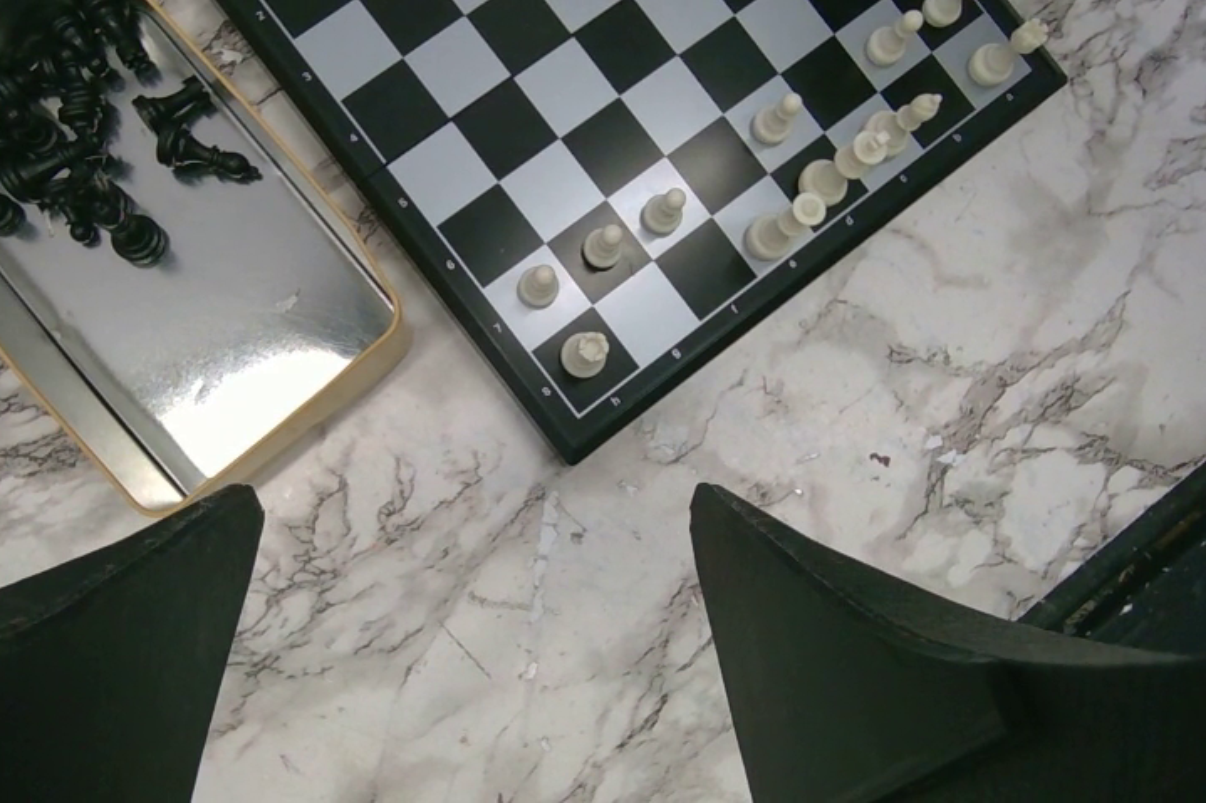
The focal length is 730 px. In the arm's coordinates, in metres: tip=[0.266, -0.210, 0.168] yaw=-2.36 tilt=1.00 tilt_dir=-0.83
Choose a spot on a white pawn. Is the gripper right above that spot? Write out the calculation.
White pawn: pixel (889, 39)
Where the gripper would land: (464, 500)
Gap right in the image ≈ 0.182 m
Gap up in the image ≈ 0.195 m
Image right, in the arm's axes = (cos(yaw), sin(yaw)) = (cos(-2.36), sin(-2.36)) = (-0.710, -0.704)
Image up, in the arm's axes = (-sin(yaw), cos(yaw)) = (0.704, -0.710)
Move = gap right × image right + gap up × image up = 0.182 × (-0.710, -0.704) + 0.195 × (0.704, -0.710) = (0.008, -0.267) m
New position = tip + move = (0.266, -0.210) + (0.008, -0.267) = (0.274, -0.477) m
Length of the move = √(0.008² + (-0.267)²) = 0.267 m
Lined up (within 0.02 m)? 0.267 ≥ 0.02, so no
